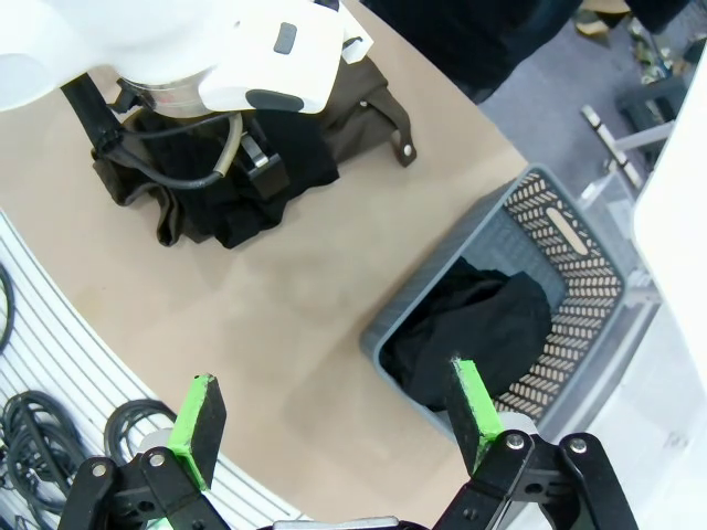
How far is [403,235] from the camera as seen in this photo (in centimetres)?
51.6

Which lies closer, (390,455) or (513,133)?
(390,455)

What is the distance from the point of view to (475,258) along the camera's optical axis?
53.1 centimetres

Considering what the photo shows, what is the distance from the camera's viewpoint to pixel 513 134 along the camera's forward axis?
1.565 metres

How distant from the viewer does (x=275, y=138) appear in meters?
0.393

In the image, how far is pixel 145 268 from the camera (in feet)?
1.490

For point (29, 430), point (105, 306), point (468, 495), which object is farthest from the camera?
point (29, 430)

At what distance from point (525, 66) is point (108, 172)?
6.049 feet

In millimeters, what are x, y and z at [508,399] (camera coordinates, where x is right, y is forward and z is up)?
(208, 492, -167)

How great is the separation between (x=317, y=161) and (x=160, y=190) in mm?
173

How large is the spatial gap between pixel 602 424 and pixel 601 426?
0.49 inches

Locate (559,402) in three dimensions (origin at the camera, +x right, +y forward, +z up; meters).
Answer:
(0.245, 0.417, -0.152)

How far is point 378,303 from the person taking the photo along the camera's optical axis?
507 millimetres

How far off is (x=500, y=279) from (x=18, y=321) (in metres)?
0.774

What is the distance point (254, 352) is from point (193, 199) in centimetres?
20.6

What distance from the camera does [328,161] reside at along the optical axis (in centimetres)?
41.5

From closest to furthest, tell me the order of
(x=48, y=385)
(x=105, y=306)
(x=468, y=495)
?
(x=468, y=495) < (x=105, y=306) < (x=48, y=385)

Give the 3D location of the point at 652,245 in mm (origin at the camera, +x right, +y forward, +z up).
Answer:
(582, 627, 56)

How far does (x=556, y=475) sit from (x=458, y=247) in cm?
32.8

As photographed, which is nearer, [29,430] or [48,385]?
[29,430]

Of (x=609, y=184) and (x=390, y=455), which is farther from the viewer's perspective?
(x=609, y=184)

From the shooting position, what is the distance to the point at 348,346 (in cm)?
49.8

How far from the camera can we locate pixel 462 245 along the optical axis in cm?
39.7
